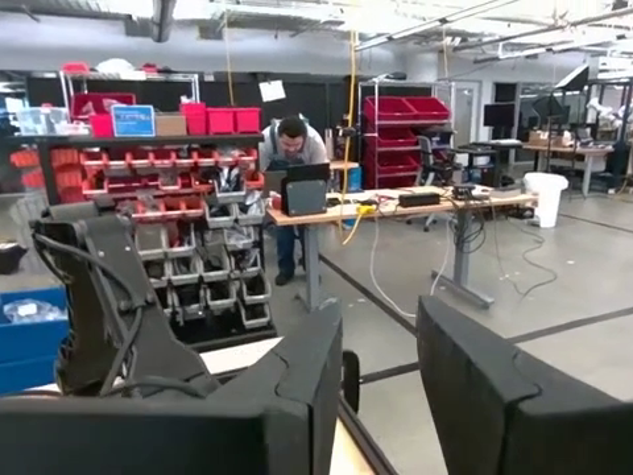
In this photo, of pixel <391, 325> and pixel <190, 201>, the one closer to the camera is pixel <190, 201>.
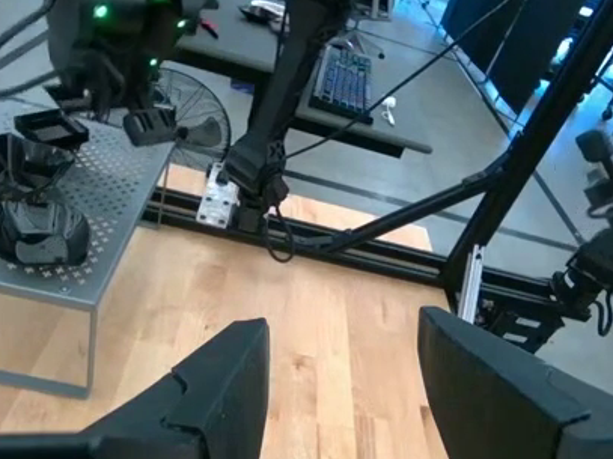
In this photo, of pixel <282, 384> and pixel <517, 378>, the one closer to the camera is pixel <517, 378>.
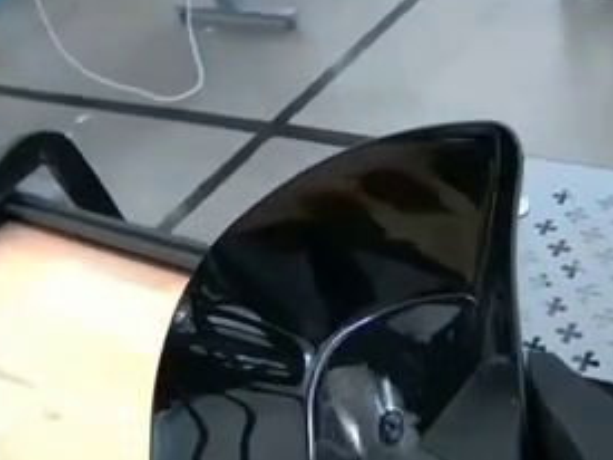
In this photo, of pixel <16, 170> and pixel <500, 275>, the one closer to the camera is pixel <500, 275>.
